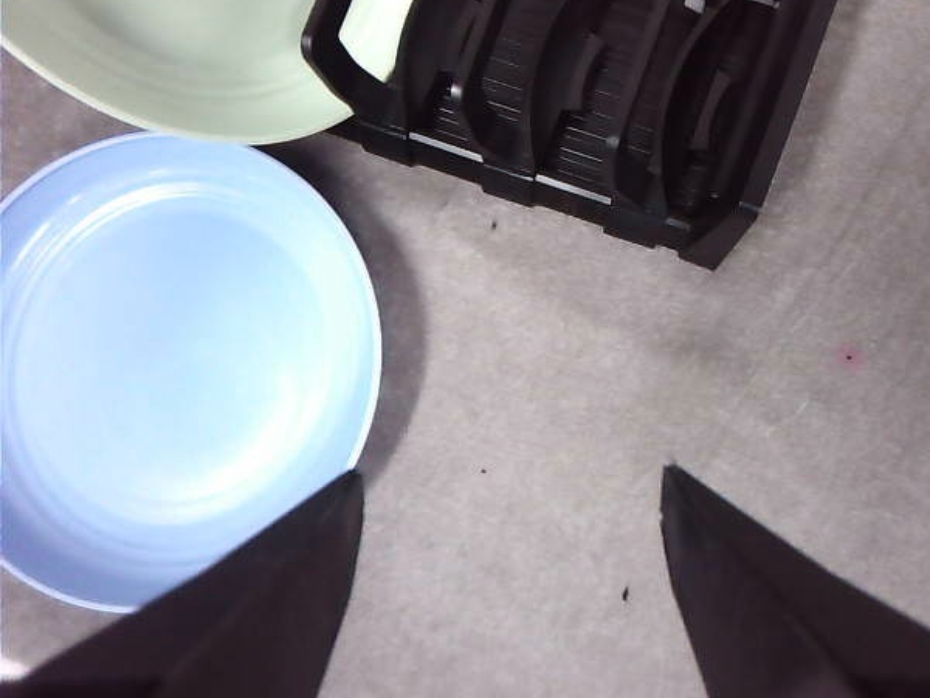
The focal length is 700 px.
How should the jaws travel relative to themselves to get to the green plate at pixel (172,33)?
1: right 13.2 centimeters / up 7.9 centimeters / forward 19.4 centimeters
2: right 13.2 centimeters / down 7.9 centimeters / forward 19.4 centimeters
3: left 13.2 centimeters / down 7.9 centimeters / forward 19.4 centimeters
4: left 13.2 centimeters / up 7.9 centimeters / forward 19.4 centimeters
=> 4
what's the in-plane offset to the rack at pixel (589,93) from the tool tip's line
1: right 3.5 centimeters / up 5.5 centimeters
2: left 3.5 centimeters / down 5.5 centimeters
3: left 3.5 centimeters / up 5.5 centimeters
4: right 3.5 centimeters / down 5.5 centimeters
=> 1
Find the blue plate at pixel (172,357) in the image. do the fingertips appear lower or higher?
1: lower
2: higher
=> 1
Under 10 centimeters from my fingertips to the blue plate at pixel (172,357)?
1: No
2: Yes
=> 1
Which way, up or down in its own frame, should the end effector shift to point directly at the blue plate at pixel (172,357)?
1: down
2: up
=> 1
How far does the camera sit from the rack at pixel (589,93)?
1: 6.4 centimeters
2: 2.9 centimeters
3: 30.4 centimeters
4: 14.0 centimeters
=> 3
